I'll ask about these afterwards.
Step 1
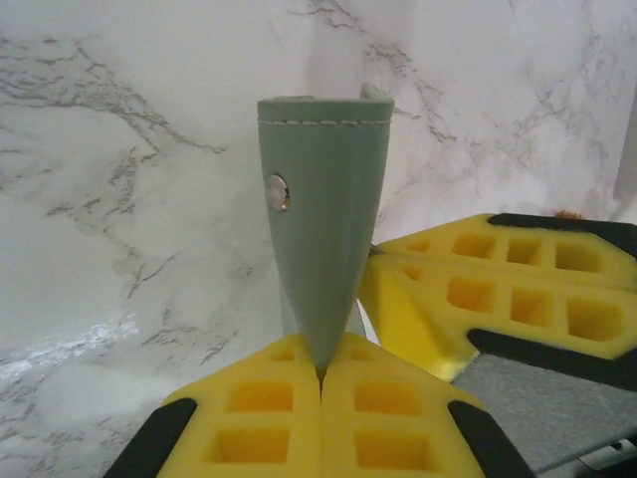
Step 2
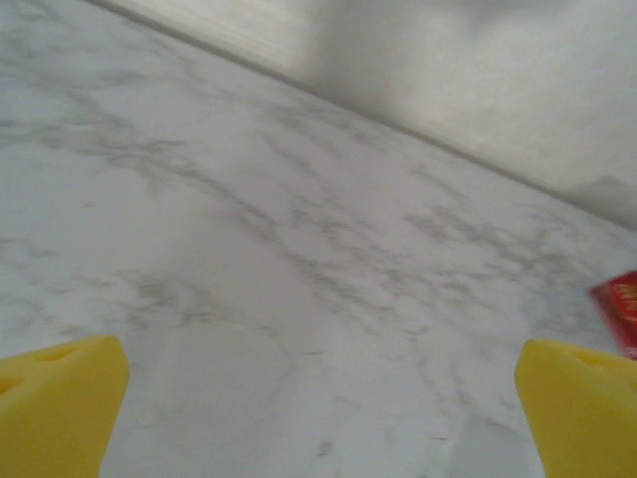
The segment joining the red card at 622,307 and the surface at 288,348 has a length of 0.369m.
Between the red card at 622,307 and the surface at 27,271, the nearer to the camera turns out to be the surface at 27,271.
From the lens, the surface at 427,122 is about 0.574m away.
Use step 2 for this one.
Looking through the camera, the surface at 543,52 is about 0.475m away.
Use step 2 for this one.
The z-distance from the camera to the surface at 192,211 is 0.352m.
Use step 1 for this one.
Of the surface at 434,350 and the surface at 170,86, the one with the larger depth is the surface at 170,86.
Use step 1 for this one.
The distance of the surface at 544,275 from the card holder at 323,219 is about 0.058m.
